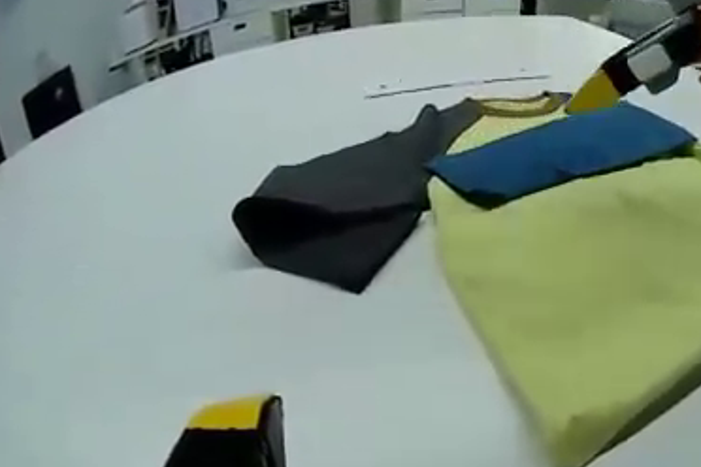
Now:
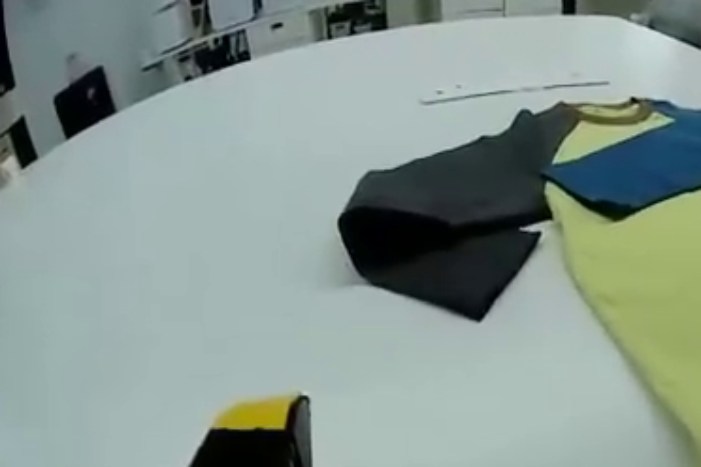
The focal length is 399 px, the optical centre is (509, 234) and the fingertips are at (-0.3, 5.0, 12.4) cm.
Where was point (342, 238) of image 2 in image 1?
[236, 226]
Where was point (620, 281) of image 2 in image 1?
[483, 266]
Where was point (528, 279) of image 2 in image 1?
[401, 262]
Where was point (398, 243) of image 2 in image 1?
[287, 230]
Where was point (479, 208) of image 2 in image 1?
[363, 198]
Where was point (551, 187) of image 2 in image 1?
[433, 179]
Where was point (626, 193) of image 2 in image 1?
[502, 183]
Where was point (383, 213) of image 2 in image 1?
[272, 204]
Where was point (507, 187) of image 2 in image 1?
[395, 179]
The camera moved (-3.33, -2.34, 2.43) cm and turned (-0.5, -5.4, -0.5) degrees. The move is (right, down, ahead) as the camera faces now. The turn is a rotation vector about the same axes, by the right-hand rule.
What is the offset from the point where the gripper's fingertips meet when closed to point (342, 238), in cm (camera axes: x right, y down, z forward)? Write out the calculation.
Same point in image 1: (236, 226)
Lens distortion: too large to triangulate
Depth ≈ 26.0 cm
Right of the camera ≈ -11.6 cm
Down from the camera ≈ 0.3 cm
Offset = (right, down, depth) − fingertips = (-11.6, 0.3, 26.0) − (-0.3, 5.0, 12.4) = (-11.3, -4.7, 13.6) cm
Between the fingers? no
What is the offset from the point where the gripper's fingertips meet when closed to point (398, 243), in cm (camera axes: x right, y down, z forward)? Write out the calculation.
Same point in image 1: (287, 230)
Lens distortion: too large to triangulate
Depth ≈ 27.8 cm
Right of the camera ≈ -8.0 cm
Down from the camera ≈ 0.7 cm
Offset = (right, down, depth) − fingertips = (-8.0, 0.7, 27.8) − (-0.3, 5.0, 12.4) = (-7.7, -4.3, 15.4) cm
Between the fingers? no
